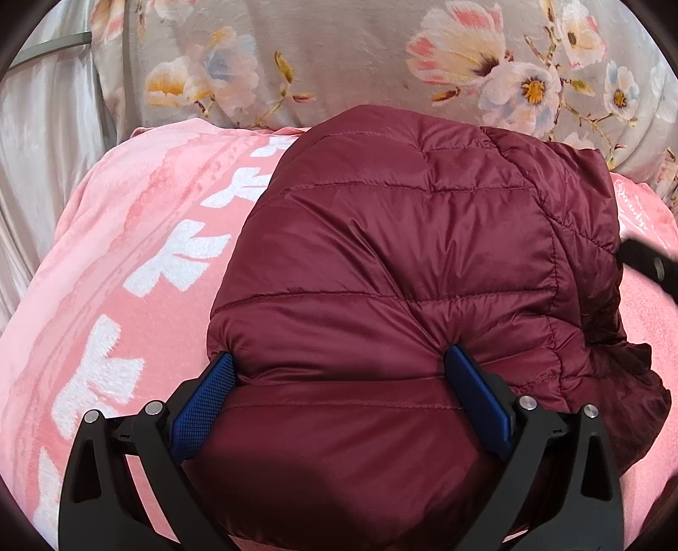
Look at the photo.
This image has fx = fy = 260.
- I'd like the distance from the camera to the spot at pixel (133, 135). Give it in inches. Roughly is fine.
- ~15 inches.
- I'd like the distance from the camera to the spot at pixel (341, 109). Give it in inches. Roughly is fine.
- ~17 inches.
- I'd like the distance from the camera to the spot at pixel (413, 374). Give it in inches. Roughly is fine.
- ~4 inches.
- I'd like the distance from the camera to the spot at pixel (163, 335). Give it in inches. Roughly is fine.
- ~6 inches.
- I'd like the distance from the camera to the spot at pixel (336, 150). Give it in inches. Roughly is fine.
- ~6 inches.
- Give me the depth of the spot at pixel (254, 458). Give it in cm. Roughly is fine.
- ~7 centimeters.
